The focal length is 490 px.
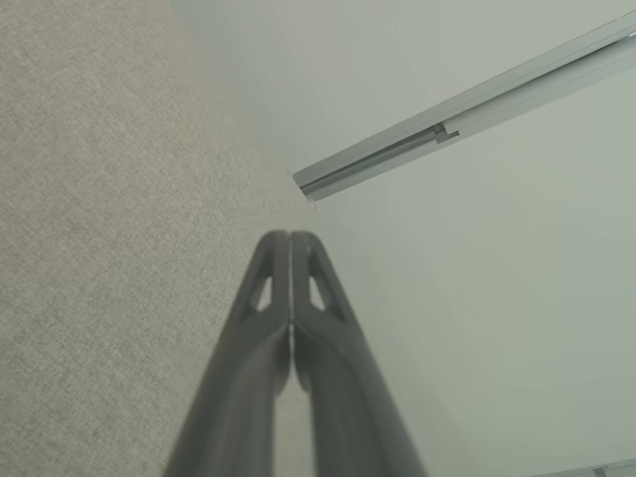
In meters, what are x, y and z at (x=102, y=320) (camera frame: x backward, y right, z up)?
(-0.197, -0.087, -0.033)

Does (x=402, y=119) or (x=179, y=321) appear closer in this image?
(x=179, y=321)

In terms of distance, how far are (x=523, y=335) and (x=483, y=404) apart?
22.6cm

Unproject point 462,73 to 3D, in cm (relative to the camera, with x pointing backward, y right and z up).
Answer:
(-69.2, 20.5, 23.5)

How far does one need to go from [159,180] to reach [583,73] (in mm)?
666

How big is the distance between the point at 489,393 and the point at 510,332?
0.19m

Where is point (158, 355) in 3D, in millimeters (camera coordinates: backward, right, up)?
(-216, -70, -51)

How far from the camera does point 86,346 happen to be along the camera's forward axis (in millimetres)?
186

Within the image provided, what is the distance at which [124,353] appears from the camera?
0.660ft

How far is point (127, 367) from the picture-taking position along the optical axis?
20.0cm

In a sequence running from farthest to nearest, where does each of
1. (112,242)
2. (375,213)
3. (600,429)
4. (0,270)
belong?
1. (600,429)
2. (375,213)
3. (112,242)
4. (0,270)

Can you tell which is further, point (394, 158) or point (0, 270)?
point (394, 158)

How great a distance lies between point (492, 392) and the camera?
110.1cm

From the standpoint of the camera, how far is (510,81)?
0.70m

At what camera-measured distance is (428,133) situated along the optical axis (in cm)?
76.7

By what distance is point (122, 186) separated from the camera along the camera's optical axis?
0.767 feet

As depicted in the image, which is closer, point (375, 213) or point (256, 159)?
point (256, 159)

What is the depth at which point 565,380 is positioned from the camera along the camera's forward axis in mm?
1062

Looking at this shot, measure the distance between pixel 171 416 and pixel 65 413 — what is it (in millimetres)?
50

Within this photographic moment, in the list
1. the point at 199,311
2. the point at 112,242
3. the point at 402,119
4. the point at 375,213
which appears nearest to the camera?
the point at 112,242

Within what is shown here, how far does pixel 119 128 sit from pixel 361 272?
72.3 centimetres

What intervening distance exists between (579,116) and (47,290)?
767 mm

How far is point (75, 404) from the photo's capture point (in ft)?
0.57
